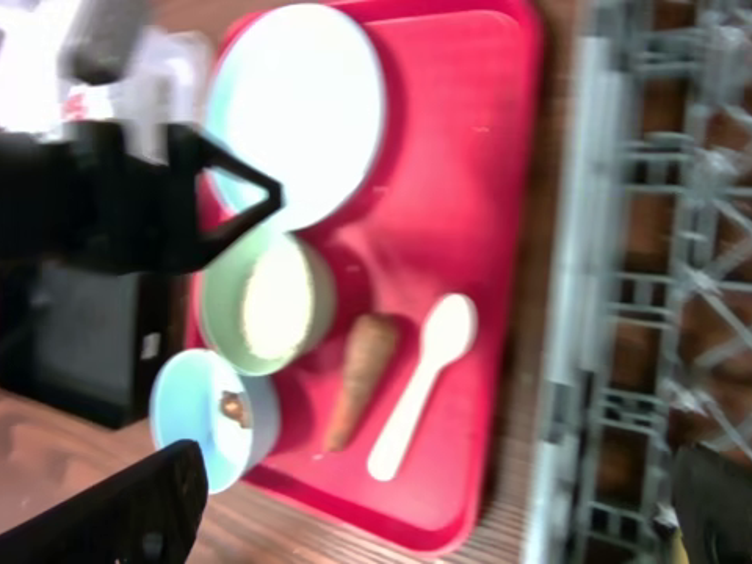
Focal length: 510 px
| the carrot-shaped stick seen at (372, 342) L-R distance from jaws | Left: 1.9 in. |
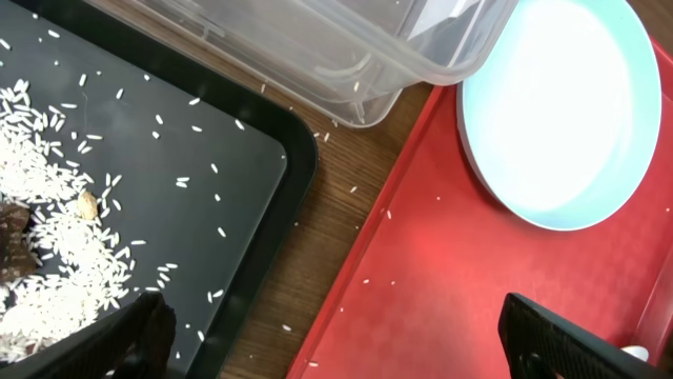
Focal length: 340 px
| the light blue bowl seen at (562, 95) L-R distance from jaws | Right: 7.0 in. |
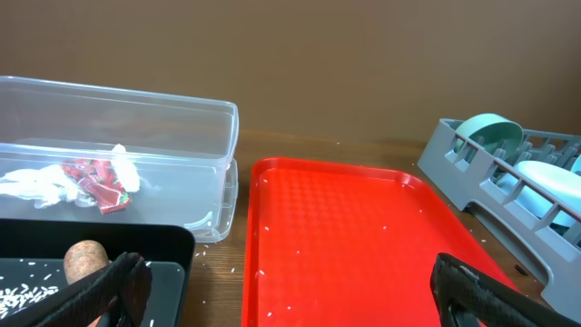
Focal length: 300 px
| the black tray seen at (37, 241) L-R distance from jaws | Left: 9.2 in. |
